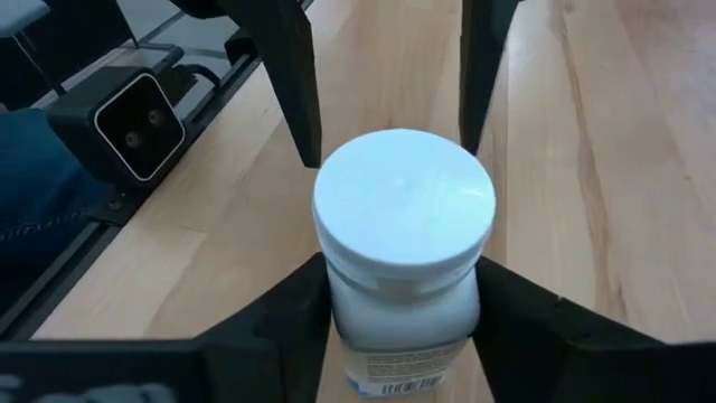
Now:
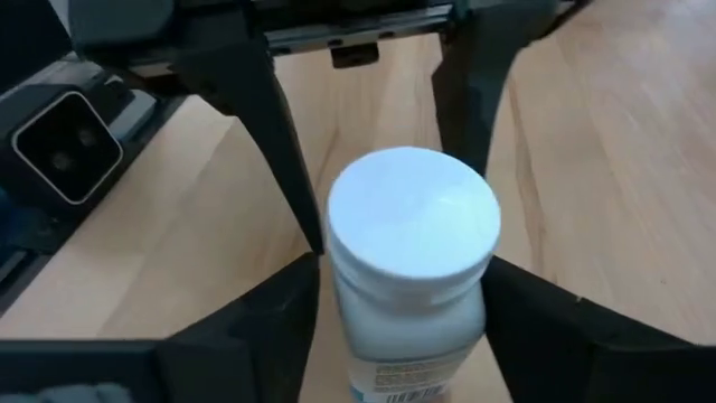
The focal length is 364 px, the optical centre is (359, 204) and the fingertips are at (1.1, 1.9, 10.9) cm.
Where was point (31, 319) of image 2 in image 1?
[100, 292]
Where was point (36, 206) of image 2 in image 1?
[109, 181]
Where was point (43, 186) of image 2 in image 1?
[117, 163]
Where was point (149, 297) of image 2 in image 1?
[206, 275]
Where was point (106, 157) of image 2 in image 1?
[171, 137]
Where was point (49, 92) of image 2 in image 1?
[126, 74]
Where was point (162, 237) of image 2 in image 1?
[219, 218]
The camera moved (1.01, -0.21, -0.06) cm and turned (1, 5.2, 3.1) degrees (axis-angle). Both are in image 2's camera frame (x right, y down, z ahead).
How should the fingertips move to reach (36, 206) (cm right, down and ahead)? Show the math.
Match in image 1: (109, 181)
Lens distortion: small, but the shift is too small to rely on once the turn is undone
Depth by eye ≈ 17.0 cm
Right of the camera ≈ -15.3 cm
Down from the camera ≈ 0.1 cm
Offset = (right, down, depth) - fingertips = (-15.3, 0.1, 17.0) - (1.1, 1.9, 10.9) = (-16.4, -1.8, 6.1) cm
Between the fingers? no
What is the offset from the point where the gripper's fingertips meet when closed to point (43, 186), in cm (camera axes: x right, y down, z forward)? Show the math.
Match in image 1: (117, 163)
Lens distortion: small
Corrected for the turn = (117, 163) rotated by (-1, -5.2, -3.1) degrees = (65, 182)
Disparity in x = 65 - 43 = 22 px
Pixels from centre = 65 - 359 = -294 px
Depth = (focal length × move right - pixels from centre × move ahead) / disparity = (364 × 1.01 - (-294) × (-0.06)) / 22 = (367.64 - 17.64) / 22 = 350 / 22 = 15.9 cm
Right of the camera ≈ -14.0 cm
Down from the camera ≈ -0.8 cm
Offset = (right, down, depth) - fingertips = (-14.0, -0.8, 15.9) - (1.1, 1.9, 10.9) = (-15.1, -2.7, 5.0) cm
Between the fingers? no
